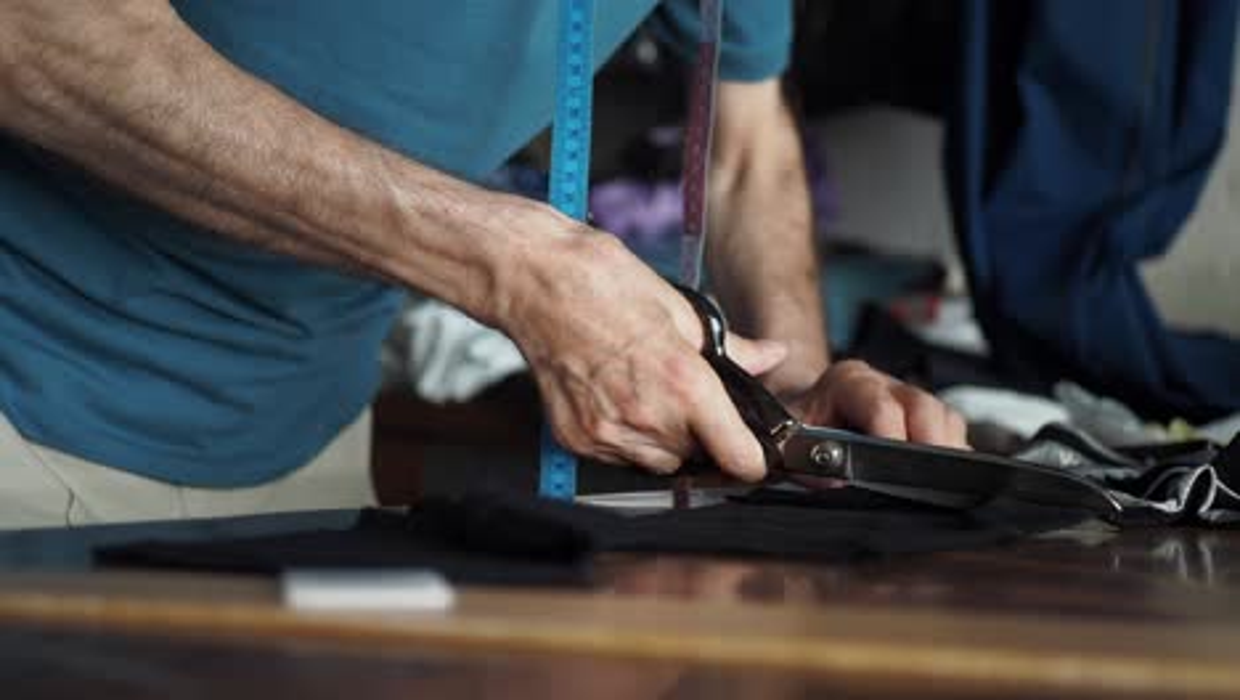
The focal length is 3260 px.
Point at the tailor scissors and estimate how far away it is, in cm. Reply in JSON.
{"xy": [886, 457], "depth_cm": 162.1}
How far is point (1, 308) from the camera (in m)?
1.871
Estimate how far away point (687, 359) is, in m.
1.637
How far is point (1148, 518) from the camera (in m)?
1.745
